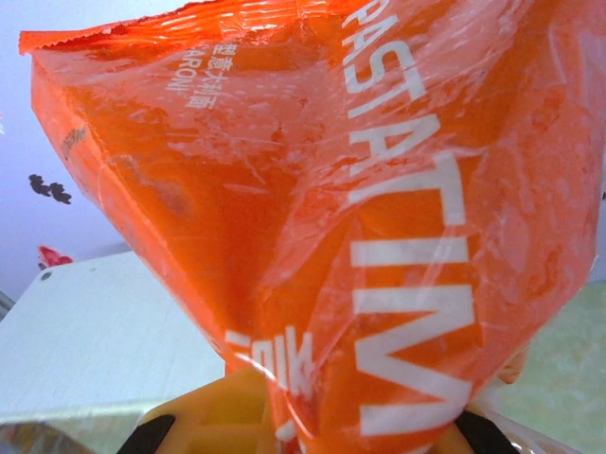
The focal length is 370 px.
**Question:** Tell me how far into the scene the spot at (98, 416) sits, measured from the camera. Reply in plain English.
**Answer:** From where the picture was taken, the spot at (98, 416) is about 309 mm away.

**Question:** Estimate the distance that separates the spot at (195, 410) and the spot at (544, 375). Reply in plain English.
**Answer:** The distance from the spot at (195, 410) to the spot at (544, 375) is 626 mm.

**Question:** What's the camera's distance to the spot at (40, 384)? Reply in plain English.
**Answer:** The estimated depth of the spot at (40, 384) from the camera is 338 mm.

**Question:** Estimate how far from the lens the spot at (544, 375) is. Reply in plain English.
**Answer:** The depth of the spot at (544, 375) is 534 mm.

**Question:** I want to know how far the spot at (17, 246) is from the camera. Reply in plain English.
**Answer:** The spot at (17, 246) has a depth from the camera of 678 mm.

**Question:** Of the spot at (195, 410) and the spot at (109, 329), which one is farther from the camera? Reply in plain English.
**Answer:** From the camera's viewpoint, the farther of the spot at (109, 329) and the spot at (195, 410) is the spot at (109, 329).

